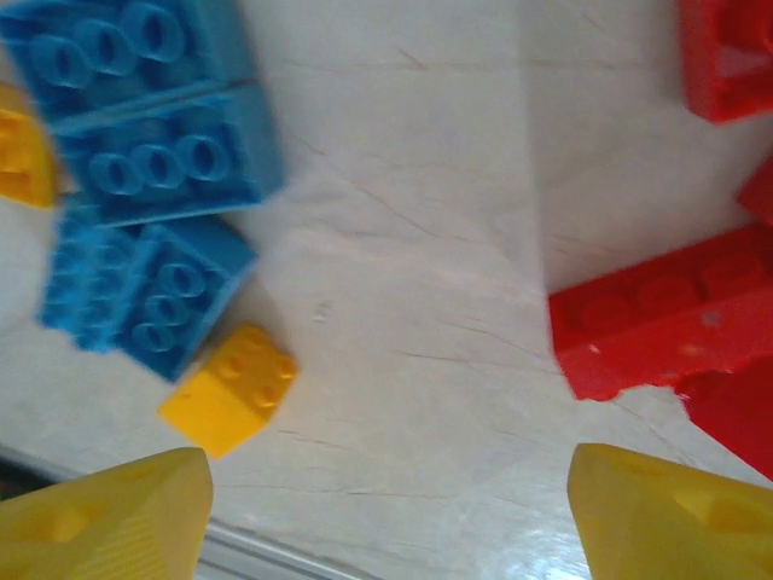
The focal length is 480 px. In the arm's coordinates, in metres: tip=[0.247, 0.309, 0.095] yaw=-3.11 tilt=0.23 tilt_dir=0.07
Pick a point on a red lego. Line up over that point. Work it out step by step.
Red lego: pixel (726, 33)
Going straight down, the gripper lands at: (440, 289)
Offset right in the image ≈ 0.057 m
Offset up in the image ≈ 0.075 m
Image right, in the arm's axes = (cos(yaw), sin(yaw)) = (cos(-3.11), sin(-3.11)) = (-1.000, -0.032)
Image up, in the arm's axes = (-sin(yaw), cos(yaw)) = (0.032, -1.000)
Move = offset right × image right + offset up × image up = 0.057 × (-1.000, -0.032) + 0.075 × (0.032, -1.000) = (-0.055, -0.077) m
New position = tip + move = (0.247, 0.309) + (-0.055, -0.077) = (0.192, 0.232) m
Distance to move = √((-0.055)² + (-0.077)²) = 0.095 m
Lined up before the move (within 0.02 m)? 0.095 ≥ 0.02, so no
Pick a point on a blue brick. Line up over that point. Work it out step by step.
Blue brick: pixel (191, 265)
Going straight down, the gripper lands at: (440, 289)
Offset right in the image ≈ -0.080 m
Offset up in the image ≈ 0.012 m
Image right, in the arm's axes = (cos(yaw), sin(yaw)) = (cos(-3.11), sin(-3.11)) = (-1.000, -0.032)
Image up, in the arm's axes = (-sin(yaw), cos(yaw)) = (0.032, -1.000)
Move = offset right × image right + offset up × image up = -0.080 × (-1.000, -0.032) + 0.012 × (0.032, -1.000) = (0.080, -0.009) m
New position = tip + move = (0.247, 0.309) + (0.080, -0.009) = (0.327, 0.300) m
Distance to move = √(0.080² + (-0.009)²) = 0.081 m
Lined up before the move (within 0.02 m)? 0.081 ≥ 0.02, so no
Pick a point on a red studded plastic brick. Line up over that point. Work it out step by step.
Red studded plastic brick: pixel (680, 314)
Going straight down, the gripper lands at: (440, 289)
Offset right in the image ≈ 0.063 m
Offset up in the image ≈ 0.015 m, after correcting for the viewing angle (in raw pixels, the point is below the landing spot)
Image right, in the arm's axes = (cos(yaw), sin(yaw)) = (cos(-3.11), sin(-3.11)) = (-1.000, -0.032)
Image up, in the arm's axes = (-sin(yaw), cos(yaw)) = (0.032, -1.000)
Move = offset right × image right + offset up × image up = 0.063 × (-1.000, -0.032) + 0.015 × (0.032, -1.000) = (-0.063, -0.017) m
New position = tip + move = (0.247, 0.309) + (-0.063, -0.017) = (0.184, 0.292) m
Distance to move = √((-0.063)² + (-0.017)²) = 0.065 m
Lined up before the move (within 0.02 m)? 0.065 ≥ 0.02, so no
